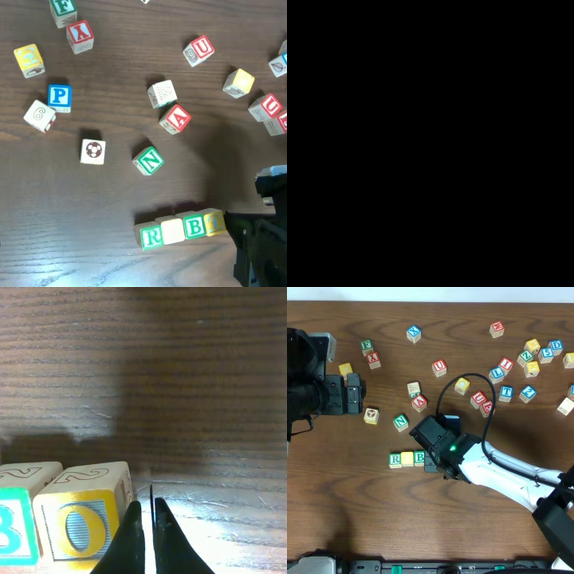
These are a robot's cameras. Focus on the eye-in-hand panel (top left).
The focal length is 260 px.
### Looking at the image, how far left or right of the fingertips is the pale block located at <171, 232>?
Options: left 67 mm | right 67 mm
right 67 mm

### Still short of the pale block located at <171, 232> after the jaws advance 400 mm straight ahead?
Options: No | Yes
No

